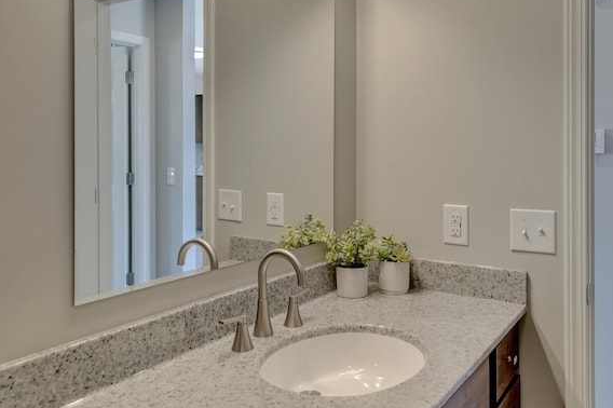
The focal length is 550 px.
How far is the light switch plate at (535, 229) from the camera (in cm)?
160.5
